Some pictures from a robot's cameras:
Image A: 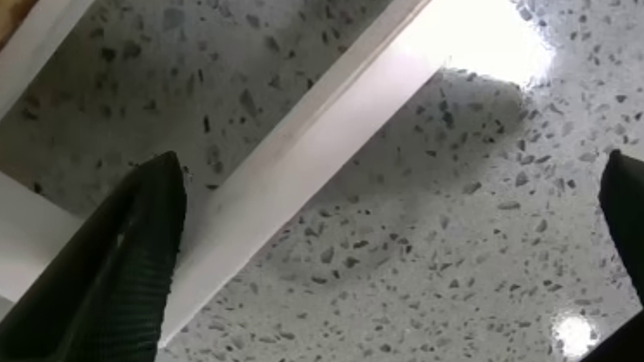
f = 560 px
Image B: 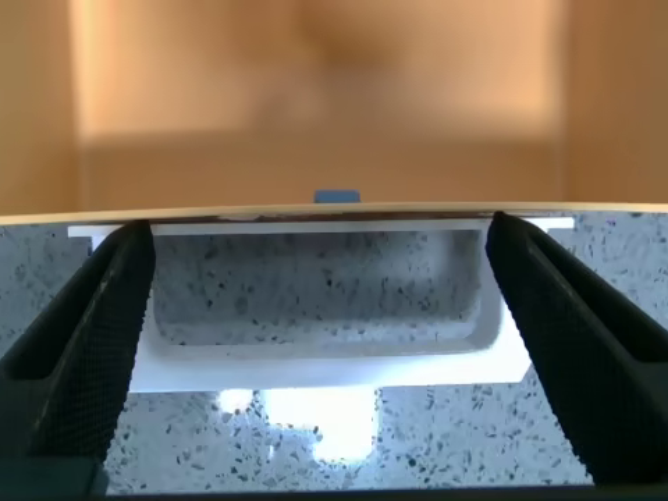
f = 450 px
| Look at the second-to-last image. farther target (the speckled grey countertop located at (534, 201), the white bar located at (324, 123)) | the speckled grey countertop |
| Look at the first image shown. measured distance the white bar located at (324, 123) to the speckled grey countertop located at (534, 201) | 8.6cm |
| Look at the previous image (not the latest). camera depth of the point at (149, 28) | 12.7cm |
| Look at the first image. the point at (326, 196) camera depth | 14.7cm |
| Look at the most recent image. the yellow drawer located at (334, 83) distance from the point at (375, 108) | 1.8cm |
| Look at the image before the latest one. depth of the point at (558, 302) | 16.9cm |
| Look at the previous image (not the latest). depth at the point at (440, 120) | 14.2cm |
